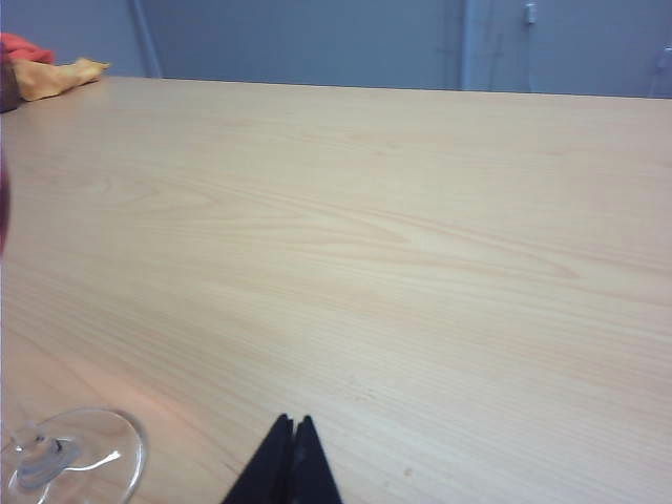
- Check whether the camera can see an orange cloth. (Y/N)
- Y.
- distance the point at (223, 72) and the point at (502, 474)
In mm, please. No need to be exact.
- Roughly 2270mm.
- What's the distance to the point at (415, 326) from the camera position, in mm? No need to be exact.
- Roughly 269mm.
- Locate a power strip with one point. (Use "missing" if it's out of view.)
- missing
